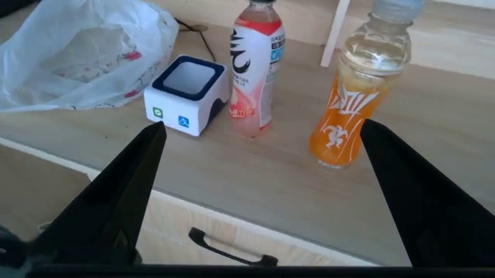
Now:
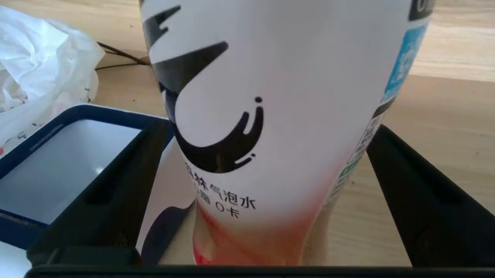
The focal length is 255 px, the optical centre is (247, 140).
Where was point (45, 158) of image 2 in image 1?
[176, 75]
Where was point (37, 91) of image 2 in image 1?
[142, 45]
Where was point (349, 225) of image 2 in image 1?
[290, 117]
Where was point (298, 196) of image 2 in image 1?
[256, 80]
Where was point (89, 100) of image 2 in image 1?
[171, 53]
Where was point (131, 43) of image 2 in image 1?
[185, 15]
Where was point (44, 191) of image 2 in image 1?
[180, 84]
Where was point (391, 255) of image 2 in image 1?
[303, 127]
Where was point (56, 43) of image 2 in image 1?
[153, 18]
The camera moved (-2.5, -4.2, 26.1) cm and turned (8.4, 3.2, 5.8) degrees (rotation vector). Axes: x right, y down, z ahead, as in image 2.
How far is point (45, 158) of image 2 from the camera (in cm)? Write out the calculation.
In image 1: (176, 75)
Lens distortion: small
Without the rotation = (176, 75) rotated by (-8.4, -3.2, -5.8) degrees = (158, 121)
Disparity in x = 158 - 45 = 113 px
Pixels from centre = 158 - 247 = -89 px
Depth = (focal length × move right - pixels from centre × move ahead) / disparity = (255 × (-2.5) - (-89) × 26.1) / 113 = (-637.5 - (-2322.9)) / 113 = 1685.4 / 113 = 14.9 cm
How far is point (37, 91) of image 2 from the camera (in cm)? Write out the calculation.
In image 1: (142, 45)
Lens distortion: small
Without the rotation = (142, 45) rotated by (-8.4, -3.2, -5.8) degrees = (122, 95)
Disparity in x = 122 - 37 = 85 px
Pixels from centre = 122 - 247 = -125 px
Depth = (focal length × move right - pixels from centre × move ahead) / disparity = (255 × (-2.5) - (-125) × 26.1) / 85 = (-637.5 - (-3262.5)) / 85 = 2625 / 85 = 30.9 cm
